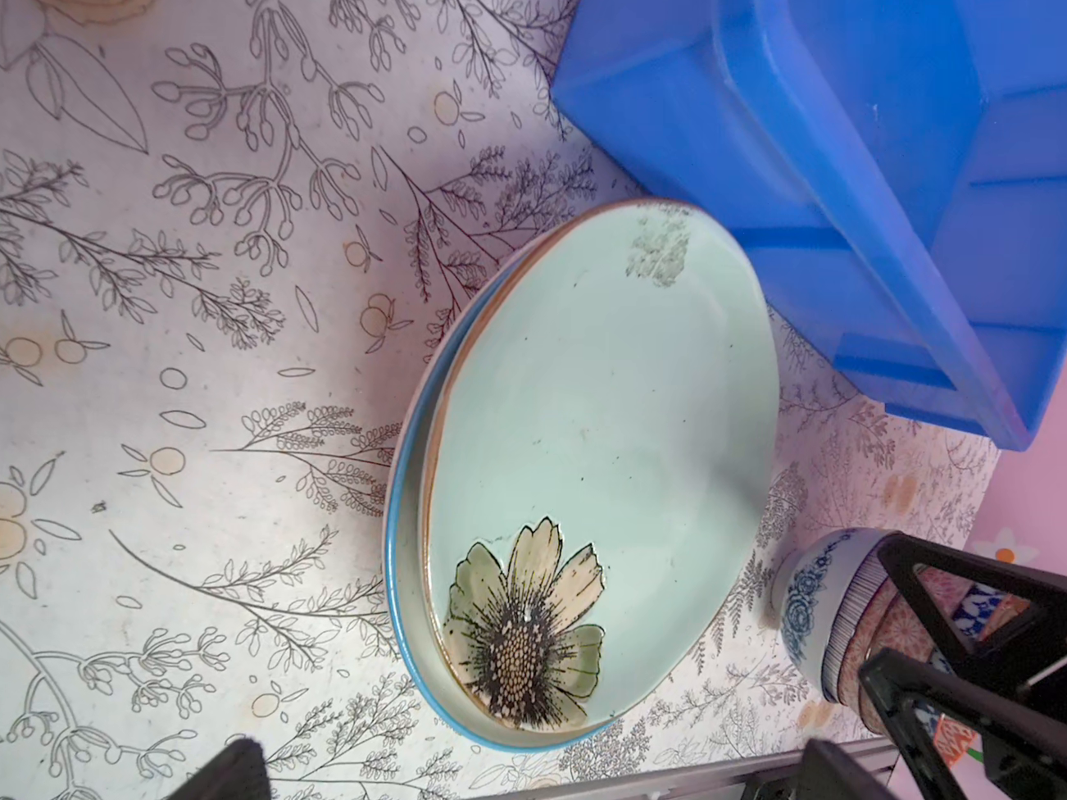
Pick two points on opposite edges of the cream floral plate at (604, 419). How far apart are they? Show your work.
Physical size ≈ 18.8 cm
Edge pixels: (553, 731), (639, 201)
Size in the image = √((639 − 553)² + (731 − 201)²) = 537 px
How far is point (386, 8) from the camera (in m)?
0.17
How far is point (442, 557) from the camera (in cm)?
17.1
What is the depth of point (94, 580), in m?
0.16
